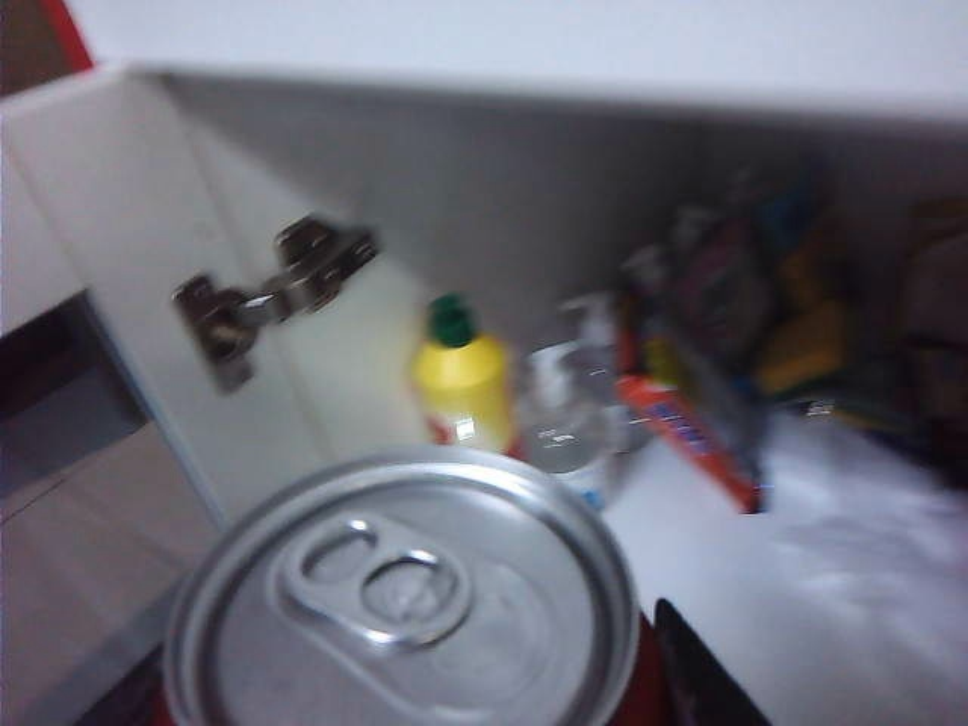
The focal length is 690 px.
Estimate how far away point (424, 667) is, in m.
0.083
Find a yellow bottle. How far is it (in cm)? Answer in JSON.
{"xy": [459, 371], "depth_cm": 41.7}
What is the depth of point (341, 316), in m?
0.385
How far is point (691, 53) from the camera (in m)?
0.134
